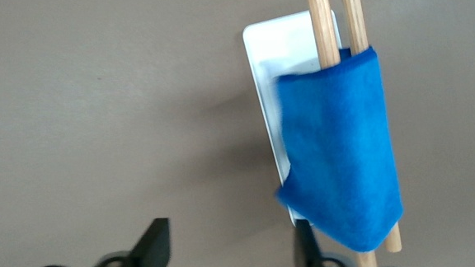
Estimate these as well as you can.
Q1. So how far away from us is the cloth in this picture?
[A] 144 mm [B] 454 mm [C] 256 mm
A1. C

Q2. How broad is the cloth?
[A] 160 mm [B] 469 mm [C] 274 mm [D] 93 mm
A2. D

